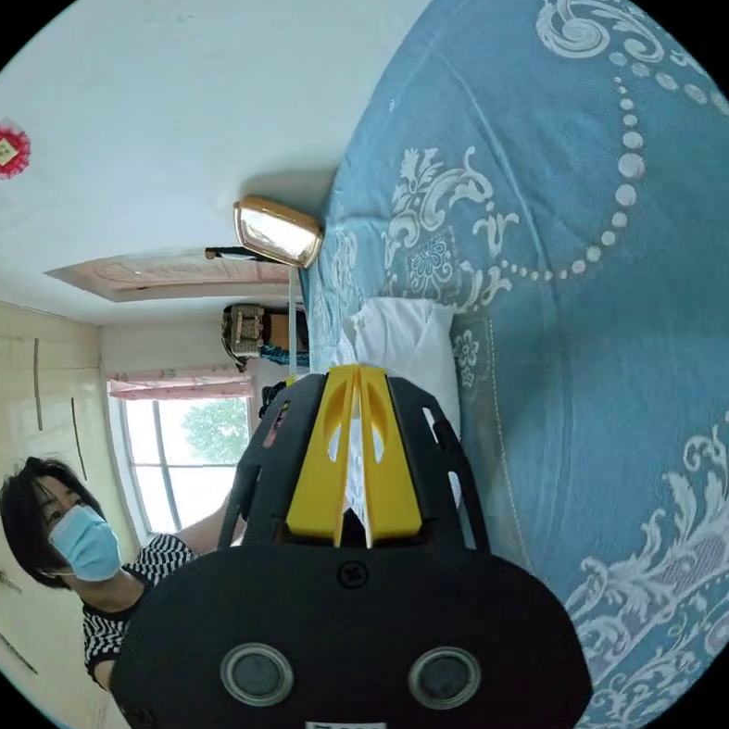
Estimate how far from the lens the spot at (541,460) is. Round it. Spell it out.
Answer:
Twenty centimetres
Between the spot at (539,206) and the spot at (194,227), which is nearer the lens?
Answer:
The spot at (539,206)
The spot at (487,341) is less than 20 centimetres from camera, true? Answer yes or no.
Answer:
No
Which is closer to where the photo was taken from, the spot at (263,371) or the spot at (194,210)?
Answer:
The spot at (194,210)
